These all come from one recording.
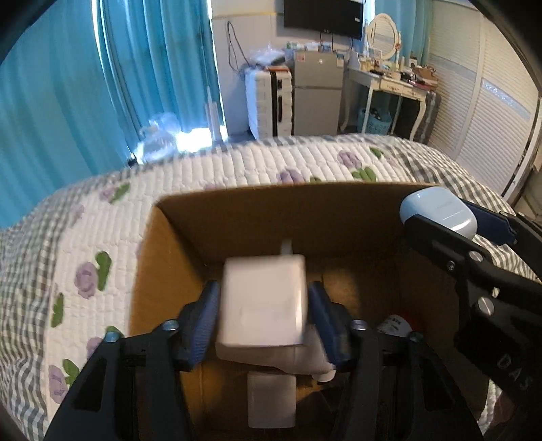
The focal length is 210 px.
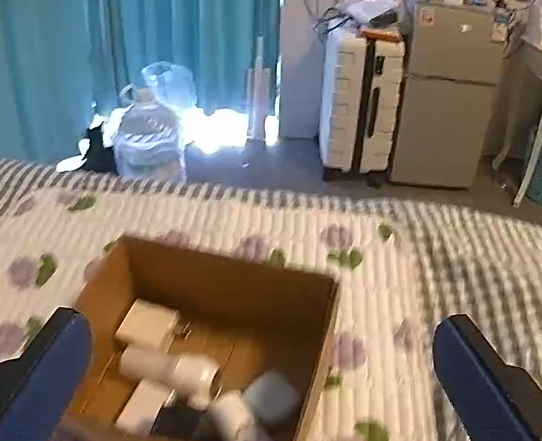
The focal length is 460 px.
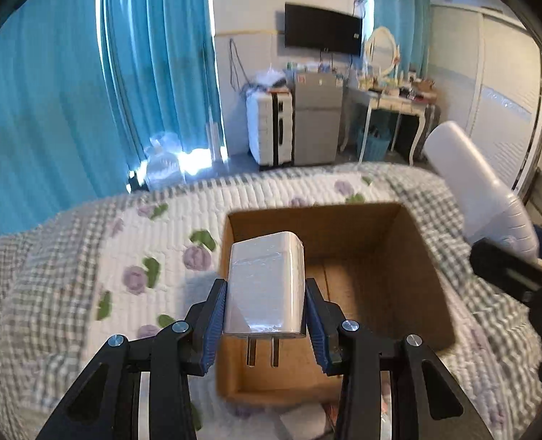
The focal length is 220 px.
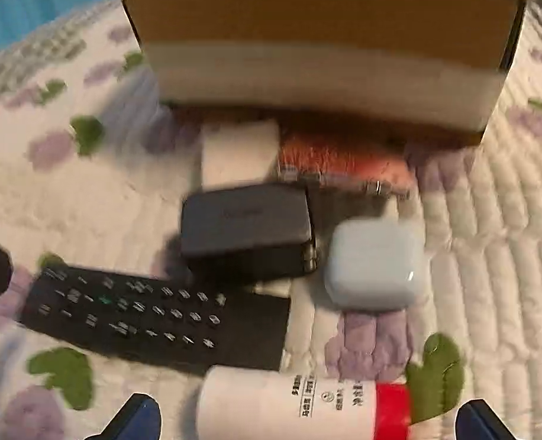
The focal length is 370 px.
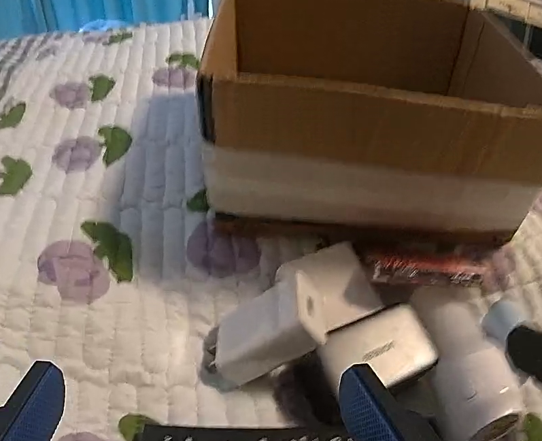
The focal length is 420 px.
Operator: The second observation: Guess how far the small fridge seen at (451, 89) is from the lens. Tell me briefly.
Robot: Its depth is about 170.3cm.
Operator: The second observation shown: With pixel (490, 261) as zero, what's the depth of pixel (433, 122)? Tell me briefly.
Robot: Approximately 127.2cm.
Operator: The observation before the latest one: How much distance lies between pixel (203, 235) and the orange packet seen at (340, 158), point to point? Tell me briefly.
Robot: Somewhere around 8.1cm.
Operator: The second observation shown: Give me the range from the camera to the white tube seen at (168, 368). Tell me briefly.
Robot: Close to 41.2cm.
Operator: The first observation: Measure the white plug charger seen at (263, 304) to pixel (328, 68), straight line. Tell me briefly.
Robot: Just about 168.3cm.
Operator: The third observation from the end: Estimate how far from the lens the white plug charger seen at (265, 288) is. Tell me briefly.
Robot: Estimated at 9.7cm.
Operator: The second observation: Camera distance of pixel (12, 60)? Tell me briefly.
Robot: It's 142.8cm away.
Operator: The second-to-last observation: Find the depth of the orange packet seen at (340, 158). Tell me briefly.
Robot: It's roughly 19.0cm from the lens.
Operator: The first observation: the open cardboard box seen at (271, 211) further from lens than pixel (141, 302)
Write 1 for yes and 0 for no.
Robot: 1
